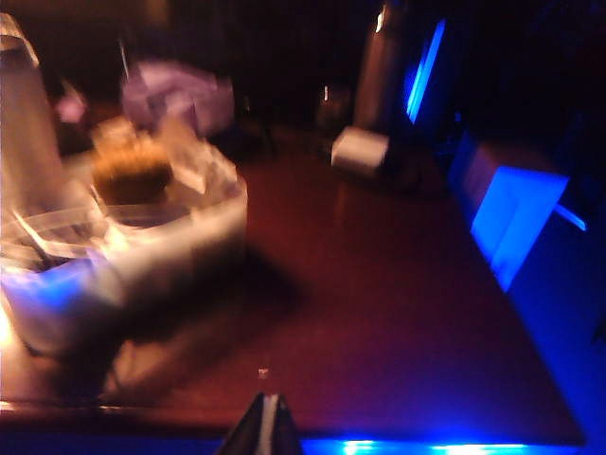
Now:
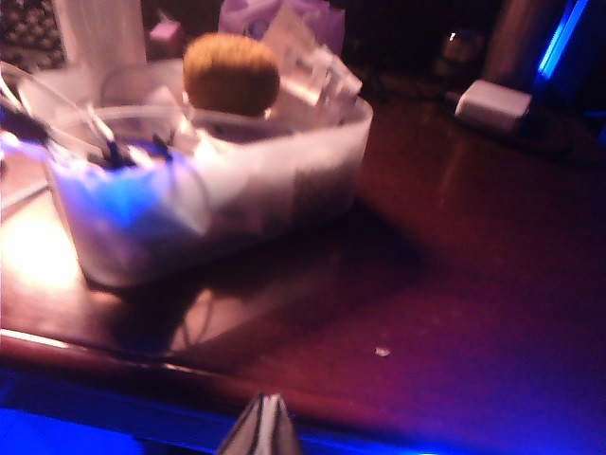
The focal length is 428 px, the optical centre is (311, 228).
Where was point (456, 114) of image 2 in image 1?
[331, 164]
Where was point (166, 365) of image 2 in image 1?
[99, 406]
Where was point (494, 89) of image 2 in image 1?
[359, 140]
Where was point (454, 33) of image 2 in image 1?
[326, 87]
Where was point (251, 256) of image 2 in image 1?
[162, 311]
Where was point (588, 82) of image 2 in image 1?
[450, 112]
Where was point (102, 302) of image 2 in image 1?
[43, 366]
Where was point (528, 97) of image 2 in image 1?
[386, 144]
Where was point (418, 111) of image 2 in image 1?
[302, 161]
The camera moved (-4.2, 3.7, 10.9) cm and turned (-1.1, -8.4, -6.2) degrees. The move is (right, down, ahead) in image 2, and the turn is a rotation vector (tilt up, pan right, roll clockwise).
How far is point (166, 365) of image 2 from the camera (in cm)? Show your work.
Match in image 1: (99, 406)
Lens distortion: small
With the camera's turn undone = (99, 406) rotated by (1.1, 8.4, 6.2) degrees = (158, 367)
Parallax in x = 158 - 166 = -8 px, too small to triangulate
Estimated depth ≈ 23.6 cm
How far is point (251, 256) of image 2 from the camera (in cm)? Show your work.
Match in image 1: (162, 311)
Lens distortion: small
With the camera's turn undone = (162, 311) rotated by (1.1, 8.4, 6.2) degrees = (222, 287)
Parallax in y = 287 - 256 = 31 px
Pixels from centre = 287 - 228 = 59 px
Depth = (focal length * move down - pixels from centre * move ahead) / parallax = (428 * 3.7 - 59 * 10.9) / 31 = (1583.6 - 643.1) / 31 = 940.5 / 31 = 30.3 cm
